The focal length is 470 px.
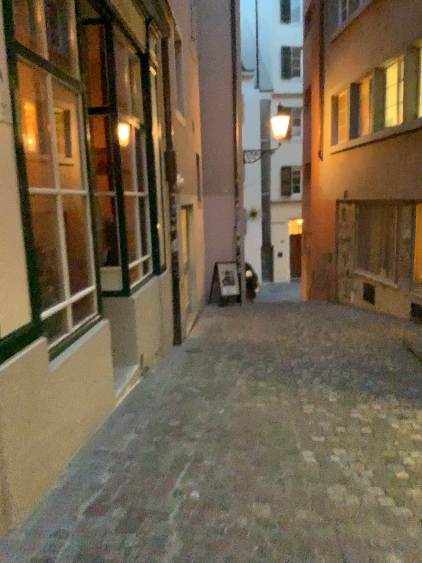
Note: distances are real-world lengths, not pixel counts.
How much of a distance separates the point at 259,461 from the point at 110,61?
3.67 metres

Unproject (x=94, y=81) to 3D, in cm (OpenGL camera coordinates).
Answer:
(-99, 166, -405)

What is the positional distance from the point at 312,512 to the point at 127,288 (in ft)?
9.99

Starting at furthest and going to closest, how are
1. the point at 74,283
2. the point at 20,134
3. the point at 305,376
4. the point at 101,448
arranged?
the point at 305,376
the point at 74,283
the point at 101,448
the point at 20,134

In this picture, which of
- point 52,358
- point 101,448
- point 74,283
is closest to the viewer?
point 52,358

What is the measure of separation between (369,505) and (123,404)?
2.19 metres

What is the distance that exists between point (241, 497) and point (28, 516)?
3.53 feet

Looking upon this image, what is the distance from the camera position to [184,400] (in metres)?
4.12

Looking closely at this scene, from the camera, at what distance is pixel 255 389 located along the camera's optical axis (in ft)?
14.7

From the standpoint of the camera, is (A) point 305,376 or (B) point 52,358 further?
(A) point 305,376

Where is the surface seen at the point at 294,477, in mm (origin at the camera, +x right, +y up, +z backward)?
(494, -1181, -2758)

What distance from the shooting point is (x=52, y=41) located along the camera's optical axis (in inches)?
135

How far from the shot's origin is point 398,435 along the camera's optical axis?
3396 mm

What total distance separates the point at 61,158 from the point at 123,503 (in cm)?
243

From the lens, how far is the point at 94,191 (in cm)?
422

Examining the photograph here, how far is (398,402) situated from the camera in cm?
411

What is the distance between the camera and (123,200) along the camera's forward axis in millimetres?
4691

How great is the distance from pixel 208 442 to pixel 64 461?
972 mm

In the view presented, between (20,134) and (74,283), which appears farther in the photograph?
(74,283)

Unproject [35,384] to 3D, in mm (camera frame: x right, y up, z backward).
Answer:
(-906, -567, -2441)

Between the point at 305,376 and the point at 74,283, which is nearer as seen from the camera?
the point at 74,283

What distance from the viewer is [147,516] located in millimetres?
2326

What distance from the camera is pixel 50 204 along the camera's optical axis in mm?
3279
